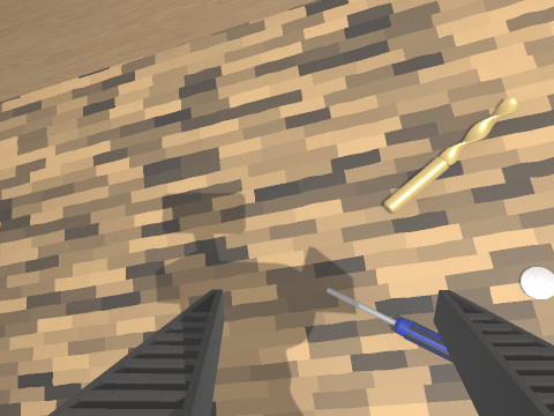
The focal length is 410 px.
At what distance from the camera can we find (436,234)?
12.87 inches

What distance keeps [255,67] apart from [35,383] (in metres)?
0.38

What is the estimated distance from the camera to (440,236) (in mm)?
326

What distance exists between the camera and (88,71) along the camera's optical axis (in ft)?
5.54

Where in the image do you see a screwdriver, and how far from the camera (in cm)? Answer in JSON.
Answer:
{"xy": [404, 327], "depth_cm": 30.5}

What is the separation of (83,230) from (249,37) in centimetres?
26.3

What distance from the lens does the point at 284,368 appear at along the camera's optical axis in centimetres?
33.4

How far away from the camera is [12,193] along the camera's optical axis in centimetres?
45.6

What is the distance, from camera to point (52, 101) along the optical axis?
18.54 inches

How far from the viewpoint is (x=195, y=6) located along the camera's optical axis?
63.50 inches

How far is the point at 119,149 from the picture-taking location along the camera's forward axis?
1.408ft

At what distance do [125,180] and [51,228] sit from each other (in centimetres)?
9.9

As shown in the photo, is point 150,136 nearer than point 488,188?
No

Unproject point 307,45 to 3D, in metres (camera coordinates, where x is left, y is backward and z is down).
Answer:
(-0.030, -0.397, -0.158)

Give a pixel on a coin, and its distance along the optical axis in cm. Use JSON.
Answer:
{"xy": [538, 283], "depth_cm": 29.9}

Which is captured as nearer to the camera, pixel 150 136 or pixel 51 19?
pixel 150 136

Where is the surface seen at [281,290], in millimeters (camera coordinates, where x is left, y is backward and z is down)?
(-3, -350, 71)

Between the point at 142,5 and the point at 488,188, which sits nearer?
the point at 488,188

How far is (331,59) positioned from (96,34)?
66.36 inches
